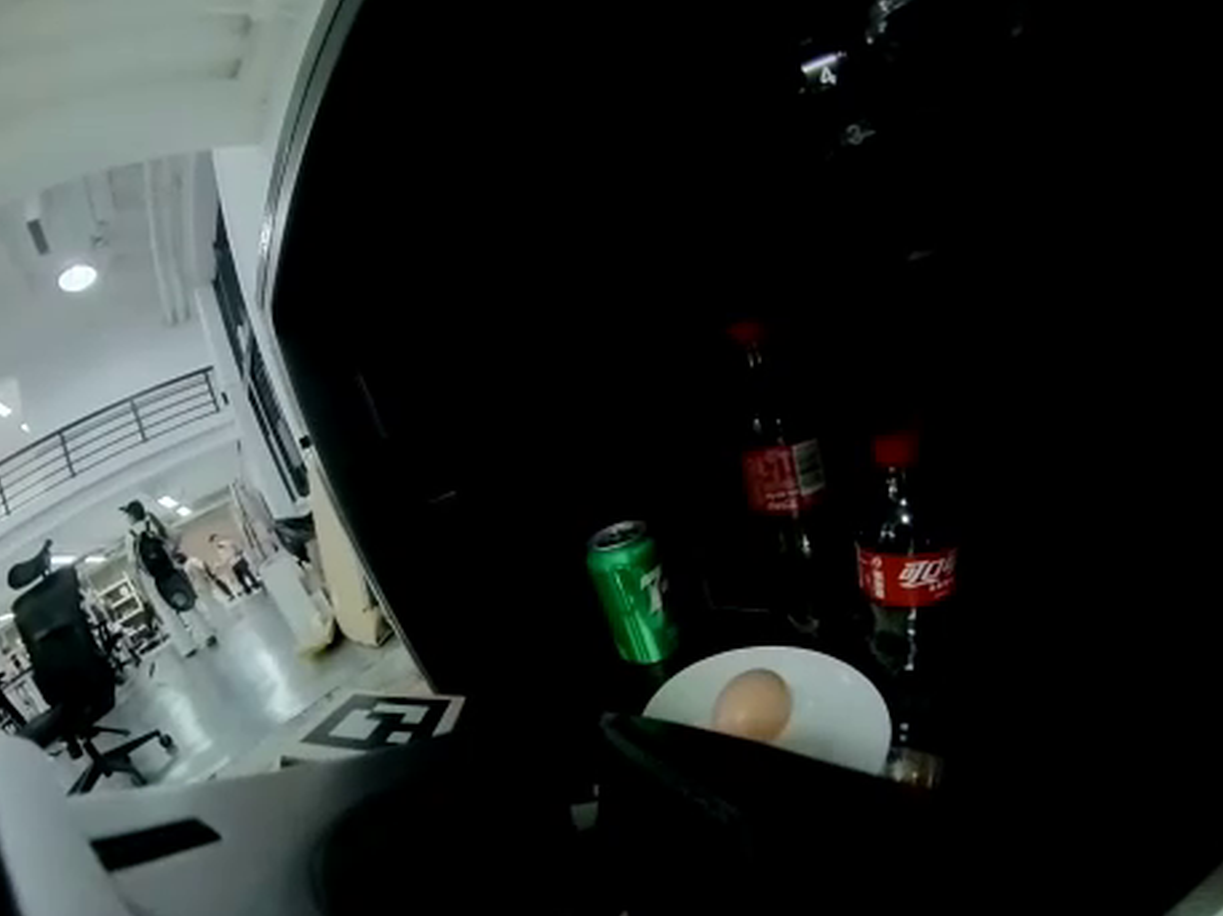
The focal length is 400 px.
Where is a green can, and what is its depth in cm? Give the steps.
Position in the image: (626, 572)
Edges: (603, 604), (666, 583)
Size in the image = sqrt((666 - 603)**2 + (604 - 583)**2) = 66 px
Real size ~ 5.1 cm
Depth = focal length * real size / size in the image = 400 * 5.1 / 66 = 30.9 cm
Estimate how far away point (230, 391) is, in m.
4.286
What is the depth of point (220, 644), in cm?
262.5
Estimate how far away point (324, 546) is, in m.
1.800
